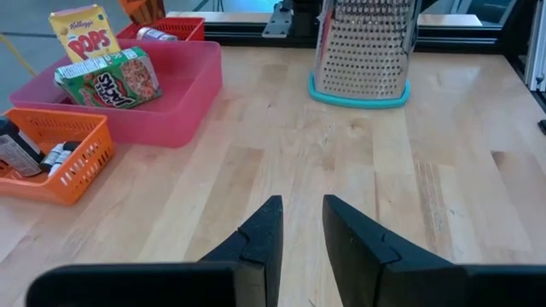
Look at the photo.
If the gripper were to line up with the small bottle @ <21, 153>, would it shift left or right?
Left, as far as I can tell.
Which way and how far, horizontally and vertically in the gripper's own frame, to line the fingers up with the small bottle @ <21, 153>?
Move the gripper 31.8 centimetres left and 5.5 centimetres down.
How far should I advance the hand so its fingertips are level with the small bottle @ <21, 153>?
Approximately 21.5 centimetres.
